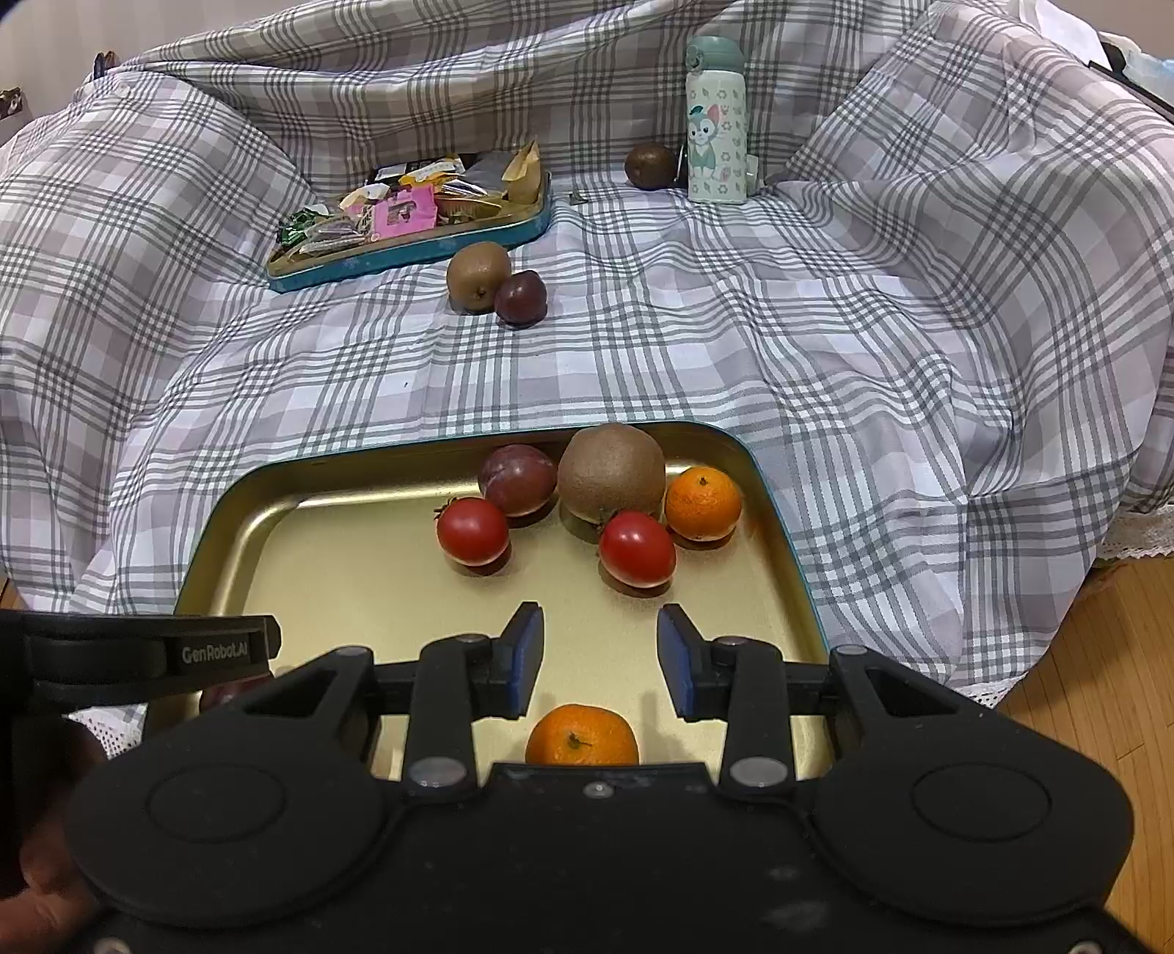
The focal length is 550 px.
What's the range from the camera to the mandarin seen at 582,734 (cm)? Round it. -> Roughly 18 cm.
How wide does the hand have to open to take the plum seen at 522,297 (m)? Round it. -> Roughly 0.04 m.
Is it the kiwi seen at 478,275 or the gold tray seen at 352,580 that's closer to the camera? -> The gold tray.
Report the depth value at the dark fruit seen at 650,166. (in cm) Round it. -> Roughly 55 cm.
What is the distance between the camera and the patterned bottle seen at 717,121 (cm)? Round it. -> Roughly 47 cm.
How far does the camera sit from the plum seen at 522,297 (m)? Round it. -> Roughly 0.37 m.
